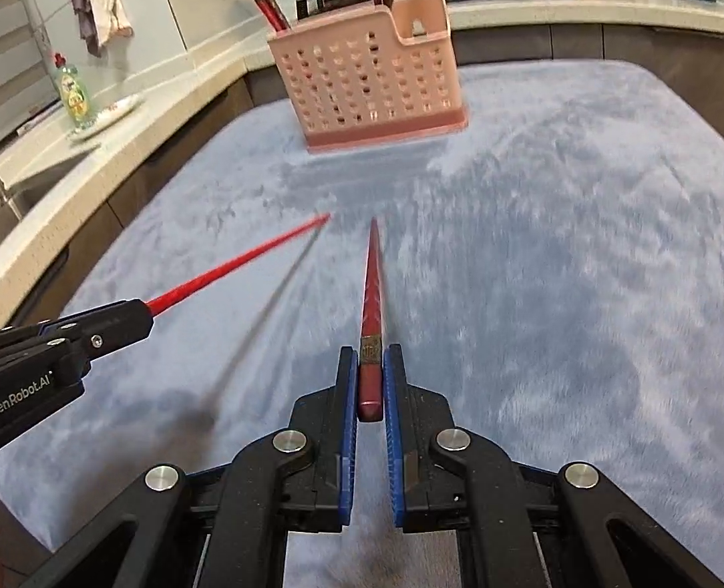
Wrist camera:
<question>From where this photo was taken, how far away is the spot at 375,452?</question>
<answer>7.6 inches.</answer>
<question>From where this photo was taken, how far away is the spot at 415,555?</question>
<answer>6.0 inches.</answer>
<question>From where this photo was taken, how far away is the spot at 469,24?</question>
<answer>26.3 inches.</answer>
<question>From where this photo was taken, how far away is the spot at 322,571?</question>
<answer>6.1 inches.</answer>
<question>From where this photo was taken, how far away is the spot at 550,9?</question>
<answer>23.8 inches.</answer>
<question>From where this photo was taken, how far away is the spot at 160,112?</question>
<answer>23.3 inches.</answer>
